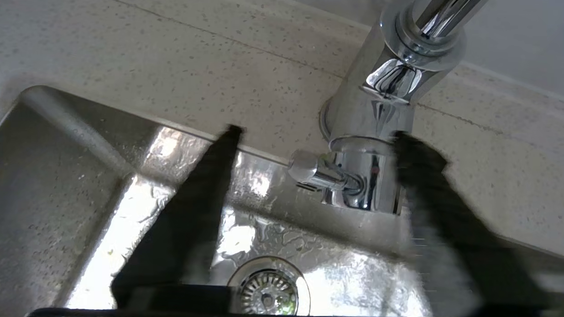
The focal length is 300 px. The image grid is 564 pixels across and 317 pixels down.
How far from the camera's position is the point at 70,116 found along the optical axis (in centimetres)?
26.2

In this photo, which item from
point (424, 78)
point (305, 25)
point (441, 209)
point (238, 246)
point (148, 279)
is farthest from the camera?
point (238, 246)

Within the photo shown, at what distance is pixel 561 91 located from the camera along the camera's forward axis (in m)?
0.212

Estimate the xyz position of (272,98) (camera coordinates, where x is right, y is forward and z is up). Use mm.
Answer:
(-7, 237, 47)

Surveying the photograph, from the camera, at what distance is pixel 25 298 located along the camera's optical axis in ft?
0.987

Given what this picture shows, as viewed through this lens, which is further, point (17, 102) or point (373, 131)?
point (17, 102)

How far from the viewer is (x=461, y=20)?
12.3 cm

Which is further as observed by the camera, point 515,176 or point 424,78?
point 515,176

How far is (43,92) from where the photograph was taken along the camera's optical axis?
0.226m

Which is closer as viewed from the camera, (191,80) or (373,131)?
(373,131)

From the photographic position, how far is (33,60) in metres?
0.222

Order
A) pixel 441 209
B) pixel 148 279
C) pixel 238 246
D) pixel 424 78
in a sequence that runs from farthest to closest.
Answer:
pixel 238 246 → pixel 424 78 → pixel 441 209 → pixel 148 279

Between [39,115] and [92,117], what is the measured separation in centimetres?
3.6

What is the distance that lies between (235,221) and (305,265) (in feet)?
0.360

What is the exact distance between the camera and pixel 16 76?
21.6 cm

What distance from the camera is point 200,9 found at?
0.757 ft

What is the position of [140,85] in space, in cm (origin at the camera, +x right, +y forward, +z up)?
(-10.7, 22.8, 5.5)

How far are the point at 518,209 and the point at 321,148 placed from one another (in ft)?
0.530

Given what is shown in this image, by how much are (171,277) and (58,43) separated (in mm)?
245

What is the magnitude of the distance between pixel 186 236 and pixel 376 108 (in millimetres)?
121

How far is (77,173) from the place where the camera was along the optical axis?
1.015 ft

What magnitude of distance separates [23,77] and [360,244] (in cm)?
38.6

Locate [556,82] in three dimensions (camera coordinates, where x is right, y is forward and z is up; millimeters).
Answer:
(193, 207, 53)
